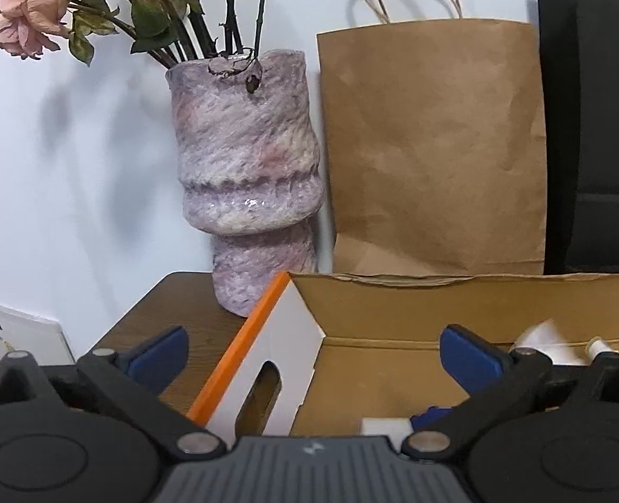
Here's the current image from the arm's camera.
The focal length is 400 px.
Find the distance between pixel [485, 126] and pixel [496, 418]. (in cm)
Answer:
29.5
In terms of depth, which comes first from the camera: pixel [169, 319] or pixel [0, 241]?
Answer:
pixel [169, 319]
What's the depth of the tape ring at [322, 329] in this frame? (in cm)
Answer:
not in frame
